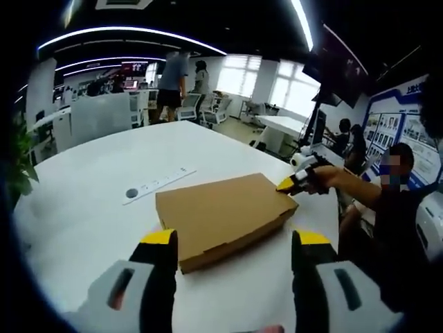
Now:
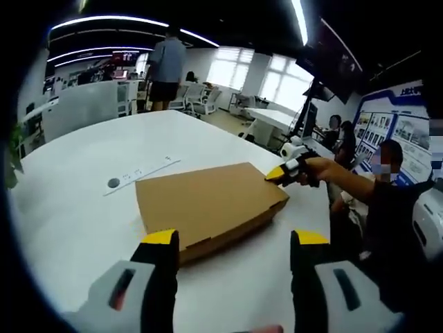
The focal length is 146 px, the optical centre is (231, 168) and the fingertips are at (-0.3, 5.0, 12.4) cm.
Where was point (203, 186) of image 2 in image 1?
[219, 197]
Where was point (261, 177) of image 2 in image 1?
[273, 187]
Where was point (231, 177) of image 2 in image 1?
[244, 188]
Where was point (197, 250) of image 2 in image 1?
[213, 255]
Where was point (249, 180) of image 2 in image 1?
[261, 191]
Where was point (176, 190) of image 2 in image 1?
[194, 201]
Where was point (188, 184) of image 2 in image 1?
[205, 195]
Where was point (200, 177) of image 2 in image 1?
[215, 189]
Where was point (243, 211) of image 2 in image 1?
[254, 220]
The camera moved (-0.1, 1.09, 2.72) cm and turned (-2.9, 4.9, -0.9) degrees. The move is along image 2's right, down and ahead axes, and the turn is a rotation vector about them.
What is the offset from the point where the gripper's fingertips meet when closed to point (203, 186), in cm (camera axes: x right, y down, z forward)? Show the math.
Match in image 1: (219, 197)
Lens distortion: small
Without the rotation = (219, 197) rotated by (2.9, -4.9, 0.9) degrees = (206, 189)
Parallax in x = 206 - 203 = 3 px, too small to triangulate
Depth by eye ≈ 28.0 cm
Right of the camera = (x - centre x) × depth / focal length = (203 - 231) × 28.0 / 146 = -5.4 cm
Down from the camera = (y - centre y) × depth / focal length = (186 - 168) × 28.0 / 146 = 3.5 cm
From the fingertips = (right, down, depth) - fingertips = (-5.4, 3.5, 28.0) - (-0.3, 5.0, 12.4) = (-5.1, -1.5, 15.6) cm
Between the fingers? no
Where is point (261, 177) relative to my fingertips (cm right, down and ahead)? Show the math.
Match in image 1: (273, 187)
Lens distortion: small
Without the rotation = (273, 187) rotated by (2.9, -4.9, 0.9) degrees = (259, 180)
Parallax in y = 180 - 177 = 3 px, too small to triangulate
Depth by eye ≈ 36.4 cm
Right of the camera ≈ 7.7 cm
Down from the camera ≈ 2.3 cm
From the fingertips = (right, down, depth) - fingertips = (7.7, 2.3, 36.4) - (-0.3, 5.0, 12.4) = (8.0, -2.7, 24.0) cm
Between the fingers? no
